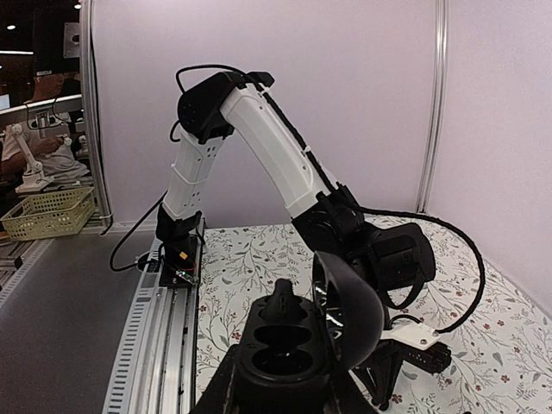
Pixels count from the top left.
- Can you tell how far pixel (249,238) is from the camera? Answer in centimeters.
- 75.0 centimeters
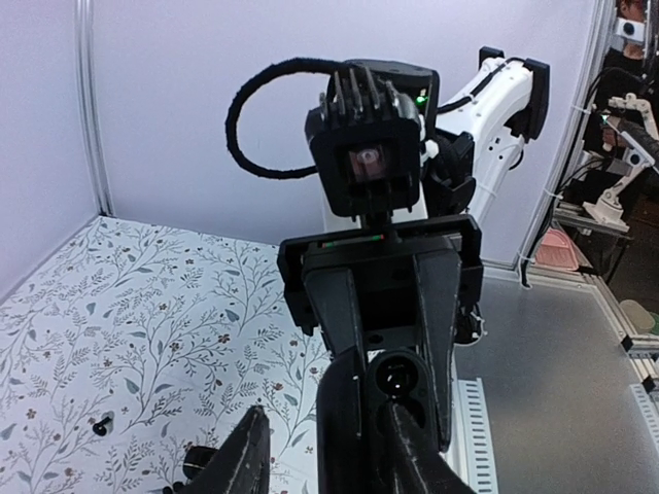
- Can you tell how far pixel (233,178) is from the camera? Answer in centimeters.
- 70.9 centimeters
